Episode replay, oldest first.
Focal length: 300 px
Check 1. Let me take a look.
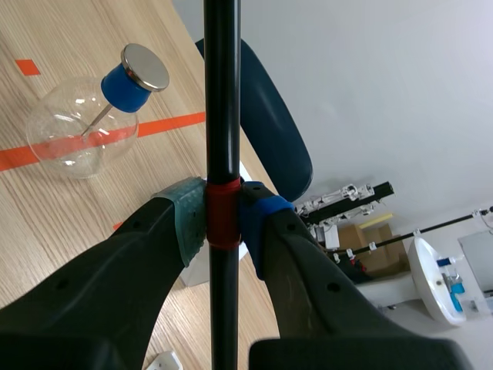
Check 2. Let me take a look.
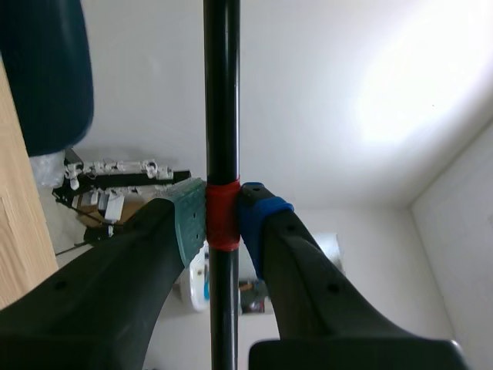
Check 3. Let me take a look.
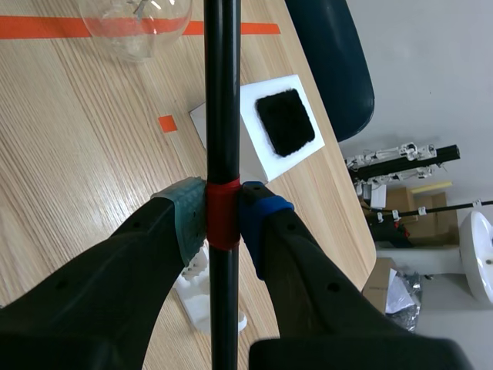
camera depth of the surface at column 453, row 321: 1.94 m
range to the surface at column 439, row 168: 1.95 m
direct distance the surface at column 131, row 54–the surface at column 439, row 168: 2.12 m
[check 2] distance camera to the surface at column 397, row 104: 1.52 m
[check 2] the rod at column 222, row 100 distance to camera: 0.11 m
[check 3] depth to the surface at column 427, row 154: 1.65 m
